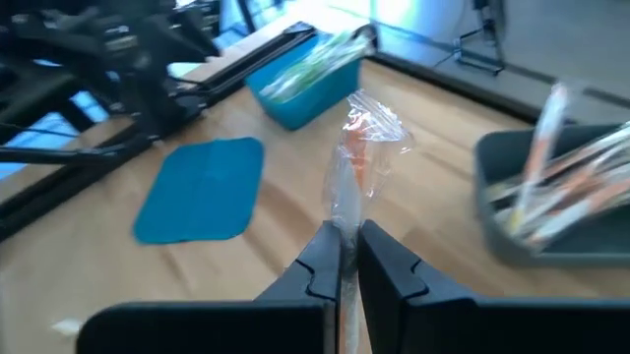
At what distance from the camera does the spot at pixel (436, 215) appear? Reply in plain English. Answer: The z-distance from the camera to the spot at pixel (436, 215) is 401mm.
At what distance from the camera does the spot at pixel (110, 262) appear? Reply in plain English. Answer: The z-distance from the camera to the spot at pixel (110, 262) is 454mm.
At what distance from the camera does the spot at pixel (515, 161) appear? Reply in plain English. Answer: The z-distance from the camera to the spot at pixel (515, 161) is 384mm.
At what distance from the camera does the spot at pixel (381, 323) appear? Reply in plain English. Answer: The z-distance from the camera to the spot at pixel (381, 323) is 72mm.
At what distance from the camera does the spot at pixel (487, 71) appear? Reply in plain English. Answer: The z-distance from the camera to the spot at pixel (487, 71) is 1875mm.
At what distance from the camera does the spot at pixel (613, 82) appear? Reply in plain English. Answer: The z-distance from the camera to the spot at pixel (613, 82) is 1663mm.
